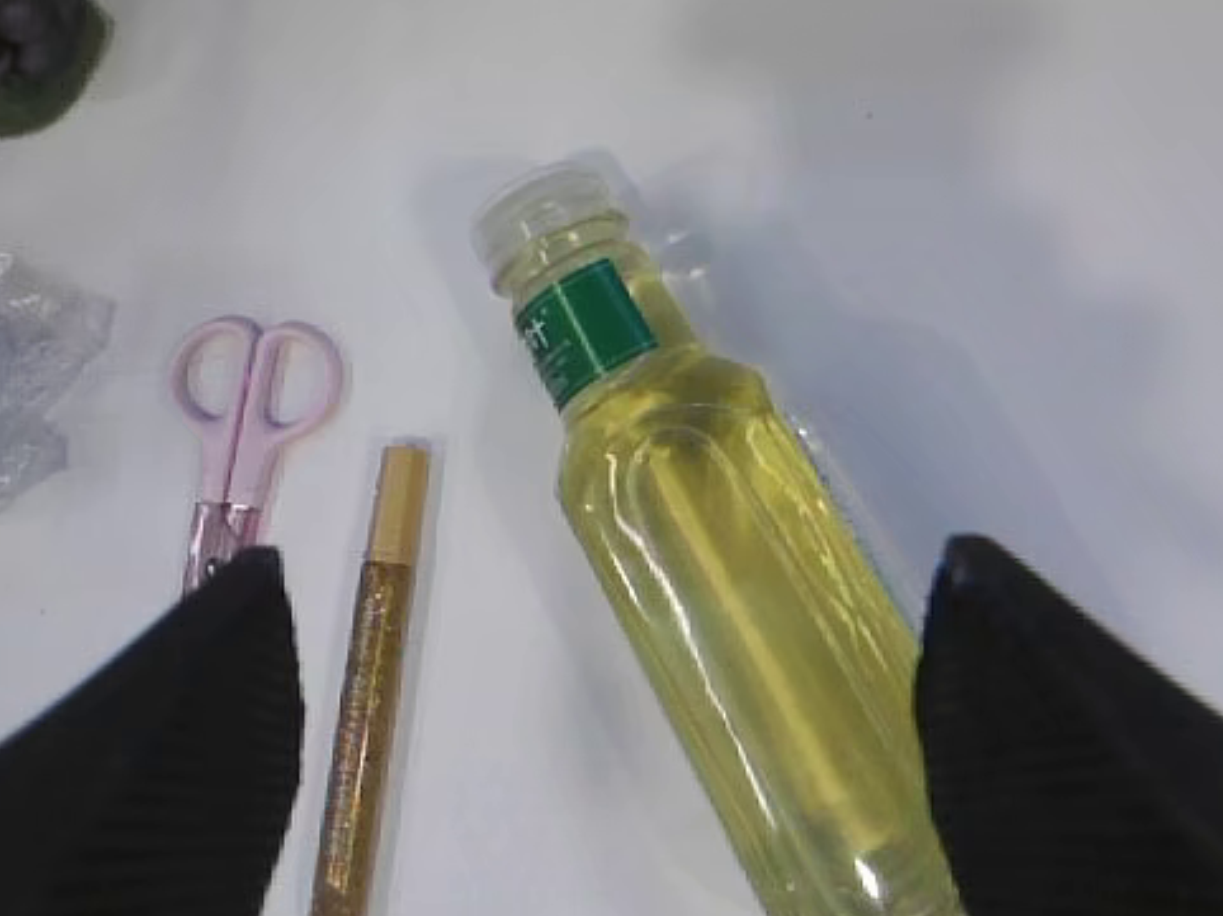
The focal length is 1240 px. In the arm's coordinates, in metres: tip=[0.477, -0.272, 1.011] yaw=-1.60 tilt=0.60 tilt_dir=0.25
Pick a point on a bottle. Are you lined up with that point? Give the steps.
Bottle: pixel (765, 628)
Where the gripper would land if lowered straight down: (725, 526)
Gap right in the picture ≈ 0.009 m
Gap up in the picture ≈ -0.022 m
Picture right, in the arm's axes = (cos(yaw), sin(yaw)) = (cos(-1.60), sin(-1.60)) = (-0.029, -1.000)
Picture up, in the arm's axes = (-sin(yaw), cos(yaw)) = (1.000, -0.029)
Move = gap right · picture right + gap up · picture up = 0.009 · (-0.029, -1.000) + (-0.022) · (1.000, -0.029) = (-0.022, -0.008) m
New position = tip + move = (0.477, -0.272) + (-0.022, -0.008) = (0.455, -0.280) m
Distance to move = √((-0.022)² + (-0.008)²) = 0.023 m
Lined up (within 0.02 m)? 0.023 ≥ 0.02, so no
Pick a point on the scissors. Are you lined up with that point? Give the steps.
Scissors: pixel (244, 437)
Where the gripper would land if lowered straight down: (725, 526)
Gap right in the picture ≈ -0.143 m
Gap up in the picture ≈ 0.026 m
Picture right, in the arm's axes = (cos(yaw), sin(yaw)) = (cos(-1.60), sin(-1.60)) = (-0.029, -1.000)
Picture up, in the arm's axes = (-sin(yaw), cos(yaw)) = (1.000, -0.029)
Move = gap right · picture right + gap up · picture up = -0.143 · (-0.029, -1.000) + 0.026 · (1.000, -0.029) = (0.030, 0.142) m
New position = tip + move = (0.477, -0.272) + (0.030, 0.142) = (0.507, -0.130) m
Distance to move = √(0.030² + 0.142²) = 0.145 m
Lined up (within 0.02 m)? 0.145 ≥ 0.02, so no
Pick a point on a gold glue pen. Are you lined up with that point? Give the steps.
Gold glue pen: pixel (369, 704)
Where the gripper would land if lowered straight down: (725, 526)
Gap right in the picture ≈ -0.099 m
Gap up in the picture ≈ -0.047 m
Picture right, in the arm's axes = (cos(yaw), sin(yaw)) = (cos(-1.60), sin(-1.60)) = (-0.029, -1.000)
Picture up, in the arm's axes = (-sin(yaw), cos(yaw)) = (1.000, -0.029)
Move = gap right · picture right + gap up · picture up = -0.099 · (-0.029, -1.000) + (-0.047) · (1.000, -0.029) = (-0.044, 0.100) m
New position = tip + move = (0.477, -0.272) + (-0.044, 0.100) = (0.433, -0.172) m
Distance to move = √((-0.044)² + 0.100²) = 0.109 m
Lined up (within 0.02 m)? 0.109 ≥ 0.02, so no
